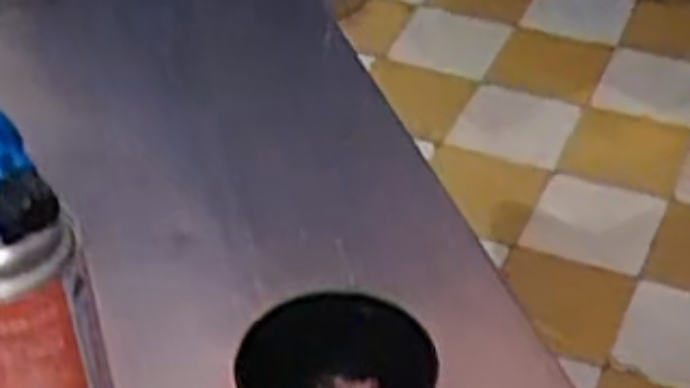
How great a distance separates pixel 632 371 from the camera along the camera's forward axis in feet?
5.77

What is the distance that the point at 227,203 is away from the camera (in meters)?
1.07

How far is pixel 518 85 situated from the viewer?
7.833 ft

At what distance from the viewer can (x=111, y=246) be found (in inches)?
41.41

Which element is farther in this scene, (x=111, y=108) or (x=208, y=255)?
(x=208, y=255)

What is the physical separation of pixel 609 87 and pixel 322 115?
1.40m

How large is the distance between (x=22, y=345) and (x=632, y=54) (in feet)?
6.59

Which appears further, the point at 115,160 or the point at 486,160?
the point at 486,160

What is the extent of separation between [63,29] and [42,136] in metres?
0.09

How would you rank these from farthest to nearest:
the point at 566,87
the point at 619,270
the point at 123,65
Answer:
the point at 566,87 > the point at 619,270 > the point at 123,65

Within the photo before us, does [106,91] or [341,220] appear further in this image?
[341,220]

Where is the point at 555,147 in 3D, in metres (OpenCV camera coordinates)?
(0.374, -0.083, 2.235)

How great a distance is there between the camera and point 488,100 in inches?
91.02

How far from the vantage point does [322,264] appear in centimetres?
116.1

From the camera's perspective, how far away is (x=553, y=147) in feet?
7.29

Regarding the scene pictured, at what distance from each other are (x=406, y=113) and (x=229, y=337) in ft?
4.29

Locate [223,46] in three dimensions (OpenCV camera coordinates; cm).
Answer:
(-9.6, -11.7, 101.3)

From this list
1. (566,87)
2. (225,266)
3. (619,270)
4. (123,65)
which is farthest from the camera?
(566,87)

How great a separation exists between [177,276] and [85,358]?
1.681ft

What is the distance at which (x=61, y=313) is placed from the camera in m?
0.54

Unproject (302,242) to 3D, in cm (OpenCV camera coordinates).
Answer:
(-3.7, 4.3, 111.8)

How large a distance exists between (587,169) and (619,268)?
32.6 cm

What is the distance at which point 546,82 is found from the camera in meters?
2.40
